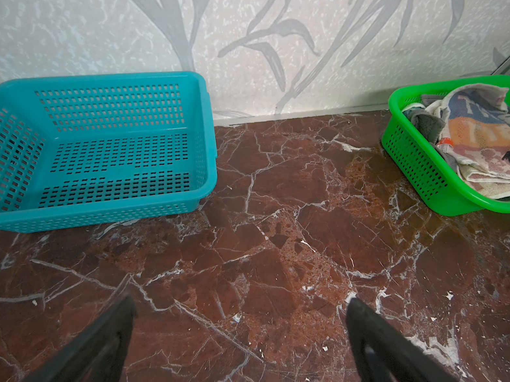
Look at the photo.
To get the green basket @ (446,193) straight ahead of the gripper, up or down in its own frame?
Down.
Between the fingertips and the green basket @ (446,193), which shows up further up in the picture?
The green basket @ (446,193).
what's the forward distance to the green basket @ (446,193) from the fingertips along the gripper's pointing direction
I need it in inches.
Approximately 10.1 inches.
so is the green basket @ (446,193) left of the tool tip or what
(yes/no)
No.
